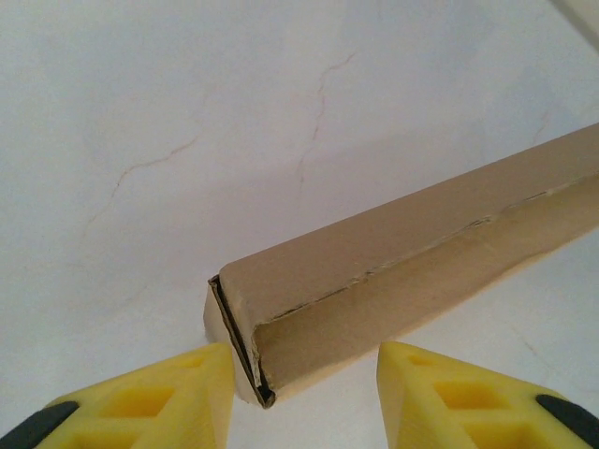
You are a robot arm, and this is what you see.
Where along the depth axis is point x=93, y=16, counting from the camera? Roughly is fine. 38 cm
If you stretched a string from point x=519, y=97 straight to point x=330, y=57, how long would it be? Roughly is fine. 26 cm
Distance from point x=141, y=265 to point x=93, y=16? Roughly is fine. 29 cm
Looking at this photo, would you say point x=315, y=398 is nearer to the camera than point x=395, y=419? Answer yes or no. No
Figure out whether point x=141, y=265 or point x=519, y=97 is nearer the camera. Point x=141, y=265
